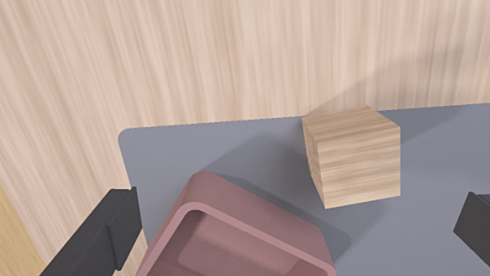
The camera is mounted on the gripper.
For the fingers to line up with the cube, the hand should shift 0.05 metres right.
In the tool frame, the up-or-down offset from the tool line to the tray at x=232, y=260 is 0.16 metres down.
Measured along the approach axis, the fingertips are short of the tray by 0.13 metres.
The horizontal offset in the image from the tool tip to the tray is 0.03 metres left.
In the left-right direction, the spot at x=100, y=166 is displaced from the claw by 0.14 metres left.
